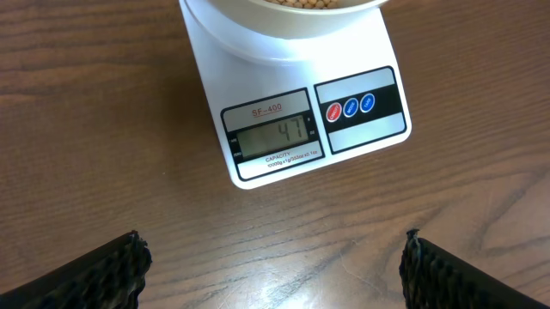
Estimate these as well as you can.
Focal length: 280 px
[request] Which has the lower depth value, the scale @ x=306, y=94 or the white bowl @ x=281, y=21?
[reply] The white bowl
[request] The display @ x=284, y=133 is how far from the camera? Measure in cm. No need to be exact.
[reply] 21 cm
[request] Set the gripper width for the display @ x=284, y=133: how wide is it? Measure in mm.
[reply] 20 mm
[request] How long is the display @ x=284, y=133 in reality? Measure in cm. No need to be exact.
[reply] 5 cm
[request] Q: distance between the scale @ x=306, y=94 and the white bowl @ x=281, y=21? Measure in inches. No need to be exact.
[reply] 3 in
